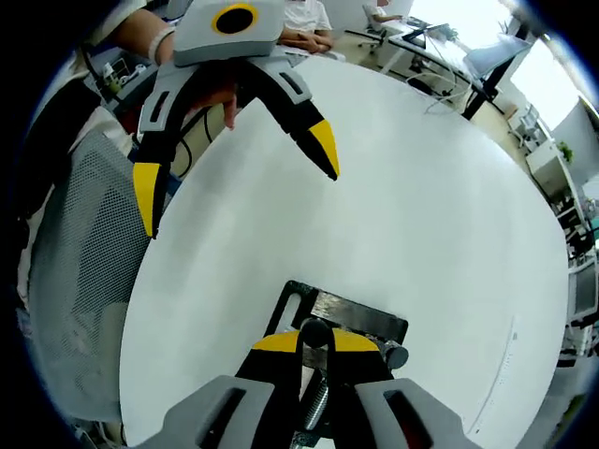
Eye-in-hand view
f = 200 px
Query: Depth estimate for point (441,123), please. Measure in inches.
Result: About 11.9 in.
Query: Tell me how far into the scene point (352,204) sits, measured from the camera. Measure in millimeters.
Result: About 224 mm.
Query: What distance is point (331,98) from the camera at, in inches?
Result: About 11.4 in.
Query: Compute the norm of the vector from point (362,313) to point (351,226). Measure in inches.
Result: About 3.9 in.
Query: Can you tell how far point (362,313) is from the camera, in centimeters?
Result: About 14.9 cm.
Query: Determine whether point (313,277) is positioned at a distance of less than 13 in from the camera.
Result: Yes.
